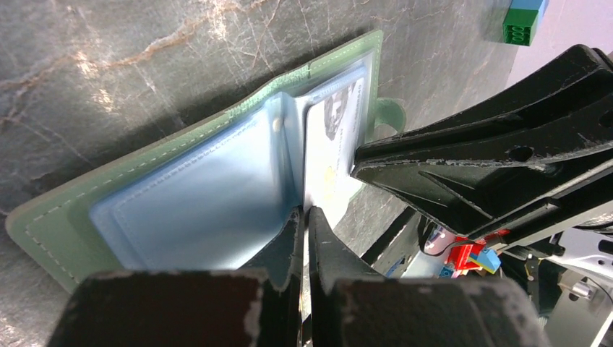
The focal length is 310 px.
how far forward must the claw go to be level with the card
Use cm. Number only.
4.2
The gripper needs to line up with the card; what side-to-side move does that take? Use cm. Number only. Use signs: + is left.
-1.4
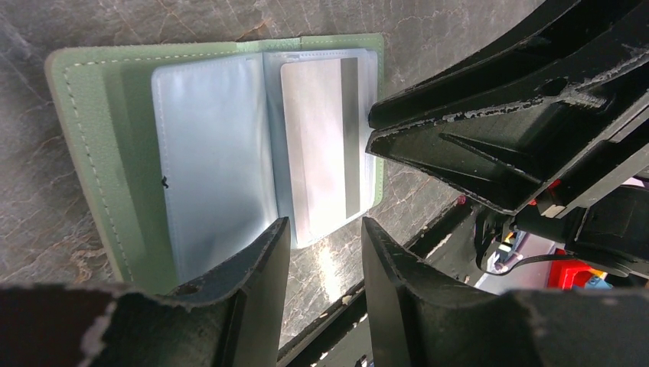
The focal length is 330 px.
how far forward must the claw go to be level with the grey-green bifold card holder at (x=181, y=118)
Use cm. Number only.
0.8
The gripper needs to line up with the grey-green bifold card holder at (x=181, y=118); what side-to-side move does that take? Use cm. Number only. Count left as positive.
4.8
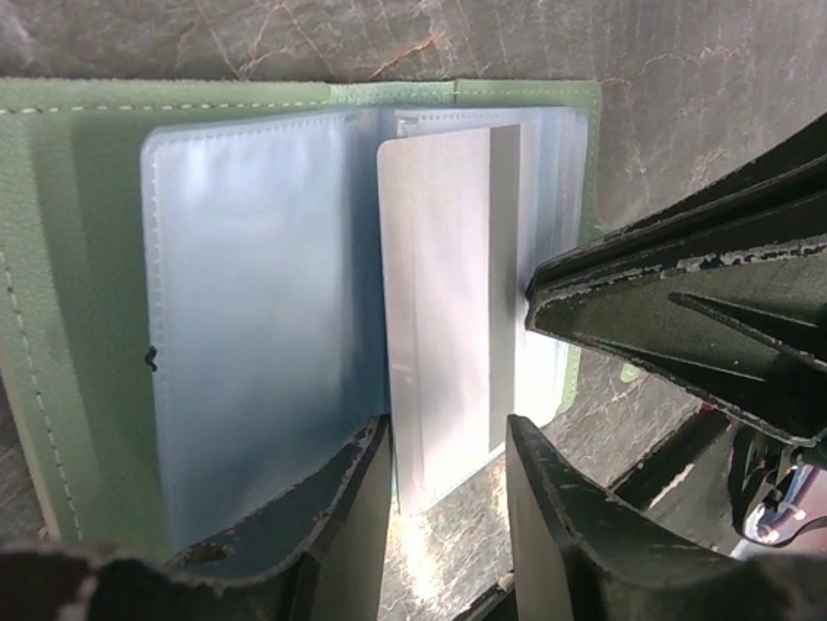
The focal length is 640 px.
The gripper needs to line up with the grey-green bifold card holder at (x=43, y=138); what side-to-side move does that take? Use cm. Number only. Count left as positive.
6.0
